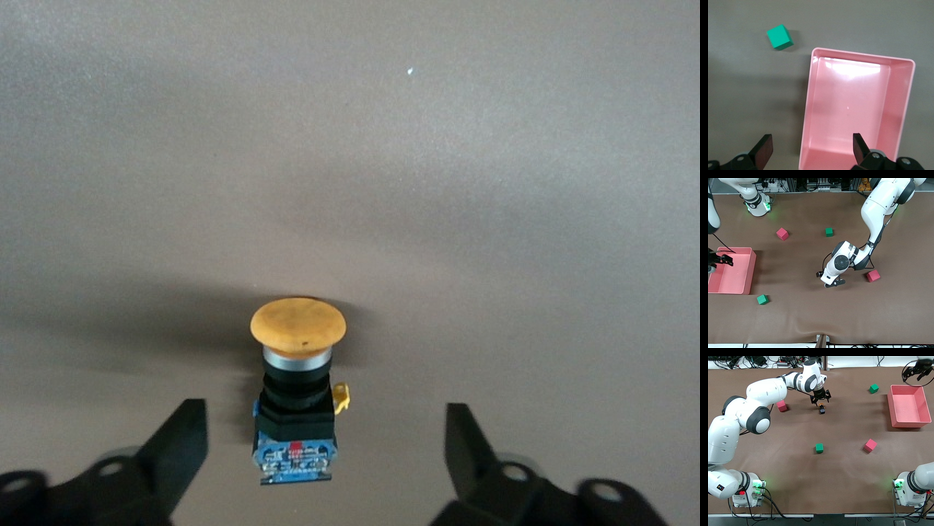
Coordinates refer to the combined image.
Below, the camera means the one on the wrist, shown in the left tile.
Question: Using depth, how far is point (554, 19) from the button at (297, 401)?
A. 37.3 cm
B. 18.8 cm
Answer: B

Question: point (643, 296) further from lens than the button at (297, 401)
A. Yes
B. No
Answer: A

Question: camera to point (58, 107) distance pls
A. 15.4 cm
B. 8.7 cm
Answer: A

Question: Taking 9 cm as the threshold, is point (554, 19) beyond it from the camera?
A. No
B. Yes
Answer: B

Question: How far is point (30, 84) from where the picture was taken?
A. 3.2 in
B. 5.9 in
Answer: B

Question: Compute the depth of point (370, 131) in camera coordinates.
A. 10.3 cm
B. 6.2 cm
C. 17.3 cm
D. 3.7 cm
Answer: C

